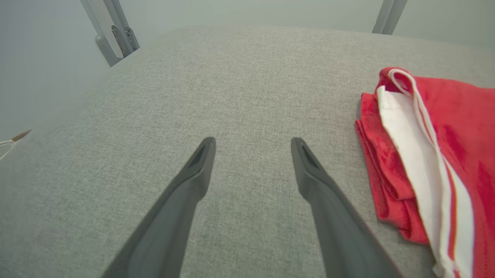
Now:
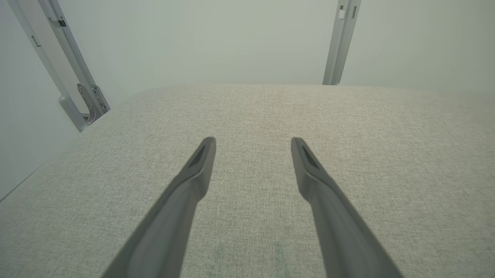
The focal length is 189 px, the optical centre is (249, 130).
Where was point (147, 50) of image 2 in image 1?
out of view
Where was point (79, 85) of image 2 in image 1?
[113, 27]
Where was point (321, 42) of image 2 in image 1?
out of view
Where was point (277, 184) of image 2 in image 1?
[327, 115]
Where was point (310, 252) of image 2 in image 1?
[362, 178]
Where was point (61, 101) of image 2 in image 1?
[97, 40]
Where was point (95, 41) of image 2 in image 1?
out of view
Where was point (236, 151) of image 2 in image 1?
[281, 82]
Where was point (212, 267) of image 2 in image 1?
[258, 179]
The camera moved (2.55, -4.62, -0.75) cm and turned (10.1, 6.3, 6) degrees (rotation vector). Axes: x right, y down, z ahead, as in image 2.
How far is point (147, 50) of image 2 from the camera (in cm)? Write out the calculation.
In image 1: out of view, so can't triangulate
Depth ≈ 70.1 cm
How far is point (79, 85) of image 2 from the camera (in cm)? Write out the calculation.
In image 1: (113, 27)
Lens distortion: too large to triangulate
Depth ≈ 78.9 cm
